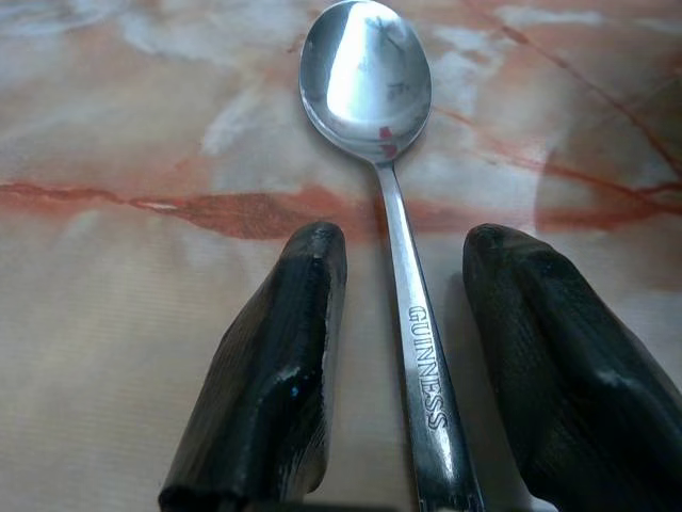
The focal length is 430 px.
**From the camera, how far is point (351, 488)? Round it. Tell me briefly.**
3 in from the camera.

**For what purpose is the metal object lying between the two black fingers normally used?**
It is normally used for stirring, scooping or eating food.

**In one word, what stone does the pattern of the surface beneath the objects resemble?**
Marble

**Estimate depth: point (674, 21). Round it. Answer in a sentence.**
It's about 6 in away.

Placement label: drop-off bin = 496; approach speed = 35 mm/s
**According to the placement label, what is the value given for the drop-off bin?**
The value given for the drop-off bin is 496.

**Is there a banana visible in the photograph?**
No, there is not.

**please estimate depth for the spoon at (368, 79)
Round it. Tell me briefly.**
About 5 in from the camera.

**Is it the case that point (87, 111) lies farther from the camera than point (650, 278)? (Y/N)**
Y.

